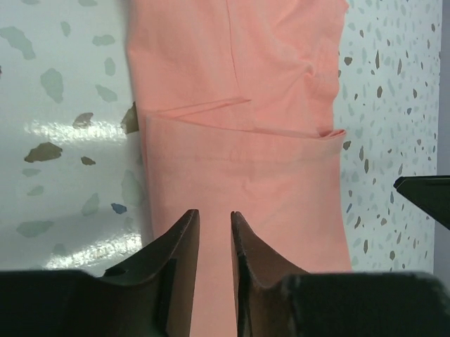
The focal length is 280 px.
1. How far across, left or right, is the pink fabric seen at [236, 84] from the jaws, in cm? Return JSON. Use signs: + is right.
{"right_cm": 1.5}
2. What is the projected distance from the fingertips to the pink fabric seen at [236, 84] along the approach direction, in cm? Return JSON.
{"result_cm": 13.5}
